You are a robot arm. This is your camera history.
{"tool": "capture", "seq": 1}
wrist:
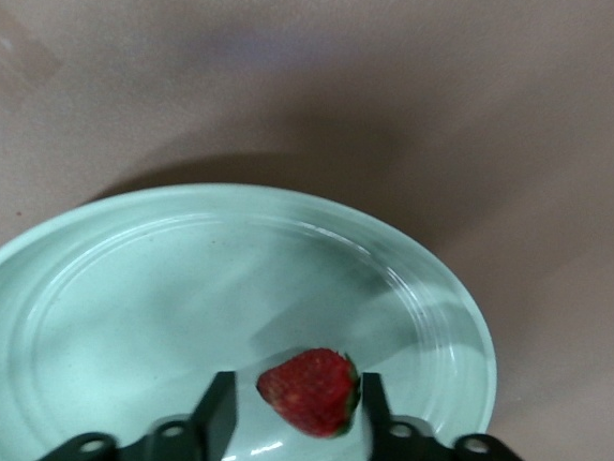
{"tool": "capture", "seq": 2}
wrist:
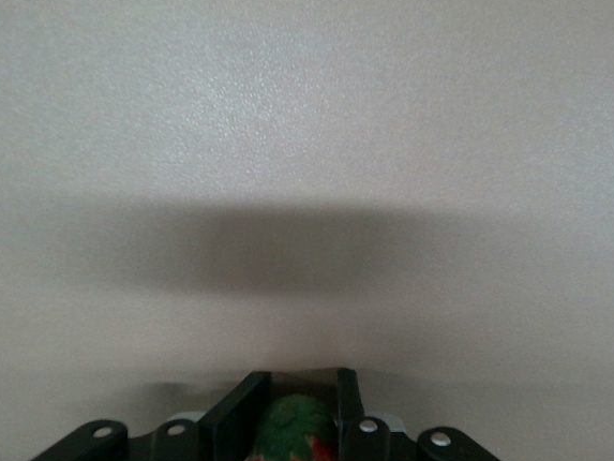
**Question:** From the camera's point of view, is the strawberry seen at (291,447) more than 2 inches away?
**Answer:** yes

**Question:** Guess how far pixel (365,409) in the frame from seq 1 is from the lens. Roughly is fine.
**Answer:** It's roughly 5 inches from the lens.

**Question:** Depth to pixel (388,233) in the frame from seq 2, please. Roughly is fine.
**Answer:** It's 6 inches away.

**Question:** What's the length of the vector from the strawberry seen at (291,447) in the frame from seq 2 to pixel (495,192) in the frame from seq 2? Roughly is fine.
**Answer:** Looks like 4 inches.

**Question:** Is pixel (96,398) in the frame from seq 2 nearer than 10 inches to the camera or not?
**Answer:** yes

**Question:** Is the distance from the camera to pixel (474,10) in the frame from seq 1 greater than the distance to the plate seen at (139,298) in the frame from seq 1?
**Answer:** no

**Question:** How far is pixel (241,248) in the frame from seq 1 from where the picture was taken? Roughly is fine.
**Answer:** I'd estimate 6 inches.

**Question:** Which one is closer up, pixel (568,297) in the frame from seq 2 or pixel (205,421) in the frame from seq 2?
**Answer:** That would be pixel (205,421) in the frame from seq 2.

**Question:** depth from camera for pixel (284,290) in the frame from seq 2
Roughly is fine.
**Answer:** 6 inches, roughly.

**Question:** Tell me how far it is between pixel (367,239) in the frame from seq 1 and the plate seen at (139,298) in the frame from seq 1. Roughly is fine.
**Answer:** Around 3 inches, point to point.

